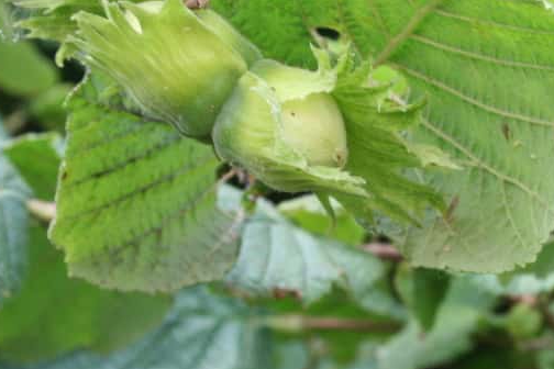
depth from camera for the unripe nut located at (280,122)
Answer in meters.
0.234
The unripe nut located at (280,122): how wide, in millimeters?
17
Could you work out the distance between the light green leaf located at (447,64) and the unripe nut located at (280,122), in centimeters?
3.0
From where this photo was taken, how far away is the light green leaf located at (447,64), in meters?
0.253
